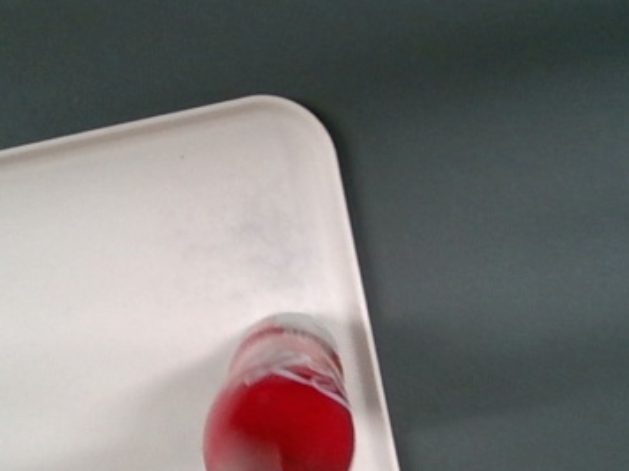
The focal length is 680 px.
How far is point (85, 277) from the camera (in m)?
0.33
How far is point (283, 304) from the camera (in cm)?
33.1
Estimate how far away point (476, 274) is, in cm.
33.3
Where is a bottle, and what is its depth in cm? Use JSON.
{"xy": [280, 422], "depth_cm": 20.9}
